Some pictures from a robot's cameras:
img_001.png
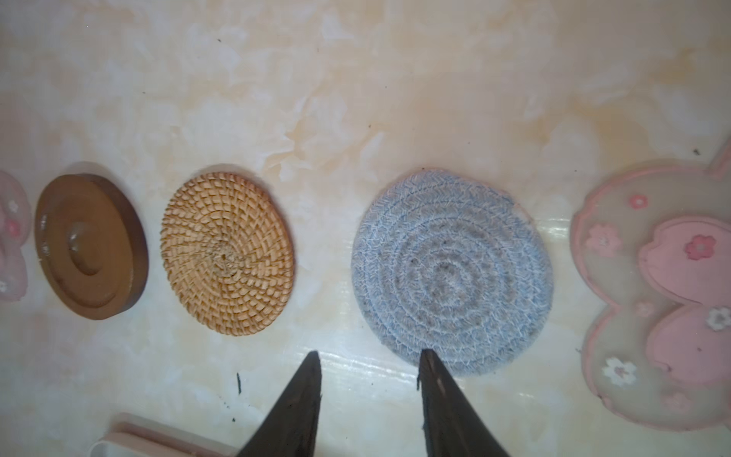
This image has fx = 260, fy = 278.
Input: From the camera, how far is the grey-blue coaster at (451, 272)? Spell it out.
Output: fourteen centimetres
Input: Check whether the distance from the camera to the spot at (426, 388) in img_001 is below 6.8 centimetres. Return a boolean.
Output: false
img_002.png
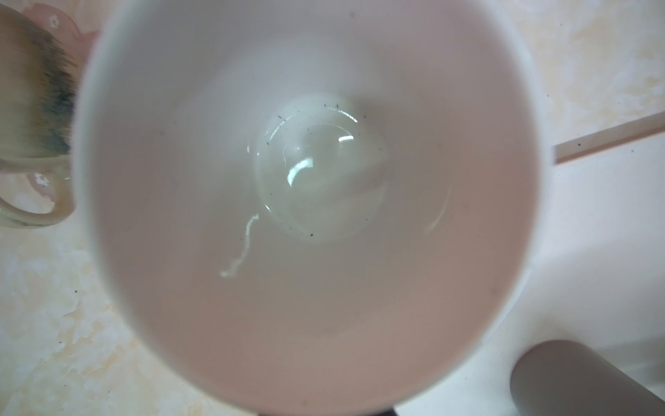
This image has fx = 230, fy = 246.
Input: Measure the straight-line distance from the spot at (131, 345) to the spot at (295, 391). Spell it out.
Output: twenty-seven centimetres
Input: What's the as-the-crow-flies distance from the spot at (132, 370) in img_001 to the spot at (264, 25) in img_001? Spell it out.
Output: twenty-eight centimetres
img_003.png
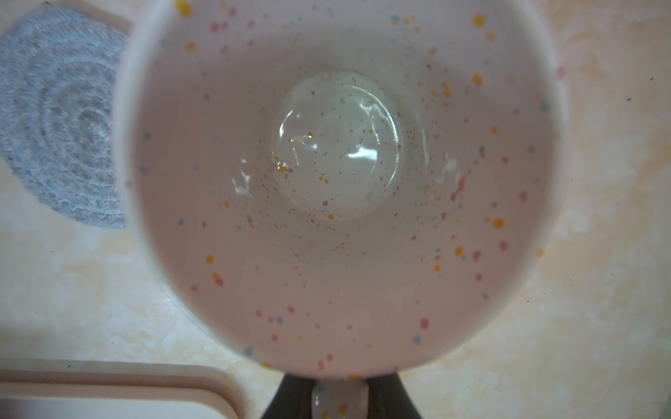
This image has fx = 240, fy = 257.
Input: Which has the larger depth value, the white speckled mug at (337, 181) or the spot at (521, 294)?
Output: the spot at (521, 294)
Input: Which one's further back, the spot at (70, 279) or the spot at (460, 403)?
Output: the spot at (460, 403)
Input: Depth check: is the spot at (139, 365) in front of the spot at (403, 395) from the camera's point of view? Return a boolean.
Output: false
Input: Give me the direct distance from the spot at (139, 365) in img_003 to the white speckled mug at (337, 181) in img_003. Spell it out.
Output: nineteen centimetres
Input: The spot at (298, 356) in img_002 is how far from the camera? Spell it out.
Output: seven centimetres
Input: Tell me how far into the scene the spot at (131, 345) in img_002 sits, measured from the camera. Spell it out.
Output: twenty-three centimetres
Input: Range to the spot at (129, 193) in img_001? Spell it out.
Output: twenty centimetres
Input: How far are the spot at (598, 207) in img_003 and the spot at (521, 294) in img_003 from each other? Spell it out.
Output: seven centimetres
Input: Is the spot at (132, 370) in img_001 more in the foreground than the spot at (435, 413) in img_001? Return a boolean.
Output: false
